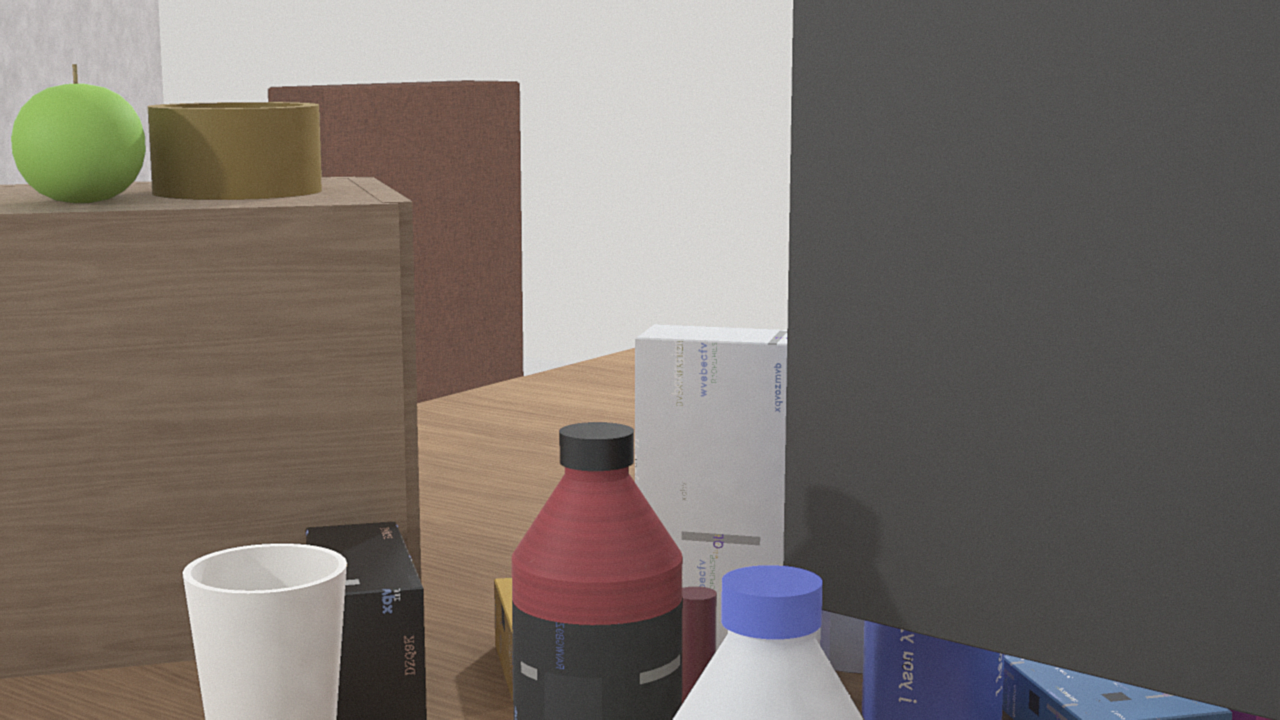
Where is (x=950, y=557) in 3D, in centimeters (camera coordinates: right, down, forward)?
(12.8, 8.1, 70.1)

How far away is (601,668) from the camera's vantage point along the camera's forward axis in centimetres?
66.2

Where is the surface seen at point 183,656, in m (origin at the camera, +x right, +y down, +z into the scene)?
(-0.241, 0.157, 0.901)

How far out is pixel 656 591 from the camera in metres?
0.666

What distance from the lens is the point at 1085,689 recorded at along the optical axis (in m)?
0.791

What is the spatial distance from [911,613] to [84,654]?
440 millimetres

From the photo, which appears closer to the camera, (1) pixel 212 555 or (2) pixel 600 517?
(2) pixel 600 517

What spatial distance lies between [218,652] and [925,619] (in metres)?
0.292

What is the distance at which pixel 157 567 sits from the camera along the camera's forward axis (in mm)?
888

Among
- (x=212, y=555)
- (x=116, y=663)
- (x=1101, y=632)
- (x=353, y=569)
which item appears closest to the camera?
(x=1101, y=632)

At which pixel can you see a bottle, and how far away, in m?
(597, 593), 0.656 m

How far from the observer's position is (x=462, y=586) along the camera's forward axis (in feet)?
3.357

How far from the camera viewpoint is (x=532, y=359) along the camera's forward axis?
6655 mm

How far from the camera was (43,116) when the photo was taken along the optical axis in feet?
2.803

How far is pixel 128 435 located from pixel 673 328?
285mm

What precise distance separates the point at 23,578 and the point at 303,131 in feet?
0.905

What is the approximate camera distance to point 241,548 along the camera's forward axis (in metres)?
0.743

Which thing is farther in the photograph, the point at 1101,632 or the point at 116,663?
the point at 116,663
